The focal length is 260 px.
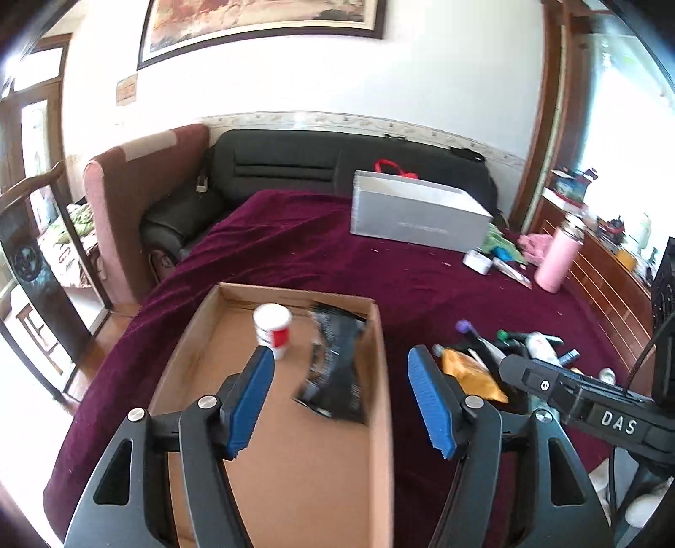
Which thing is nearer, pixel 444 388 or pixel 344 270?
pixel 444 388

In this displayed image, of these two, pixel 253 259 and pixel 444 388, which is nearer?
pixel 444 388

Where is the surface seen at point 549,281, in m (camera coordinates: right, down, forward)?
(0.462, -0.008, 0.428)

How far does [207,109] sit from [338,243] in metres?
1.670

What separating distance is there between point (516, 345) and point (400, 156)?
1.327 meters

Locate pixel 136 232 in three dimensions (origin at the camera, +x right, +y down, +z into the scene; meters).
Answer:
(-1.009, -0.264, 0.984)

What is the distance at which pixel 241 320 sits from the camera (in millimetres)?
301

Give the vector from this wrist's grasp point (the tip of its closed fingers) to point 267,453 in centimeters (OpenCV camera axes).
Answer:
(-6.1, 11.0, 5.2)

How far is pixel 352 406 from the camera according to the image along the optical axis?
21.8cm

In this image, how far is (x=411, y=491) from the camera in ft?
0.546

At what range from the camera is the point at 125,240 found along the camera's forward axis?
91.7 cm

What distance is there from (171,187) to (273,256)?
1.212 meters

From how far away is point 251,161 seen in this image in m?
1.327

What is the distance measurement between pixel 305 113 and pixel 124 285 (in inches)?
57.23

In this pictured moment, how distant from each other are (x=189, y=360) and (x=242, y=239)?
258mm

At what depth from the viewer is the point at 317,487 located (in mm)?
165

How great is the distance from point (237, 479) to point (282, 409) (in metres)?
0.083

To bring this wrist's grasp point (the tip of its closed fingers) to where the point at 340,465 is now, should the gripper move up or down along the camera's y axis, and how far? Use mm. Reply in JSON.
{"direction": "down", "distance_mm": 120}

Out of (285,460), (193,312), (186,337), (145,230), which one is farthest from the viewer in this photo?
(145,230)

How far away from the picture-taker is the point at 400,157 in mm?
1331

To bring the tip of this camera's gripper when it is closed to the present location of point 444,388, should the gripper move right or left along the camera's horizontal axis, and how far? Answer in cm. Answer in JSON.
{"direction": "right", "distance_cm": 3.7}

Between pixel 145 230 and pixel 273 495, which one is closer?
pixel 273 495

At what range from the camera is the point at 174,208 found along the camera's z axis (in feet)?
3.565

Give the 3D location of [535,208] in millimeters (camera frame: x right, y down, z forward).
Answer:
(1189, -460, 1176)

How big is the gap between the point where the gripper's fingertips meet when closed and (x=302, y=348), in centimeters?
15.8

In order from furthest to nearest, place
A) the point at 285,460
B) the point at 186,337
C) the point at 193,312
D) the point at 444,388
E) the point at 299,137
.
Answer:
the point at 299,137 → the point at 193,312 → the point at 186,337 → the point at 285,460 → the point at 444,388

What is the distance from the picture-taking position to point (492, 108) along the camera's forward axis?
1.194 meters
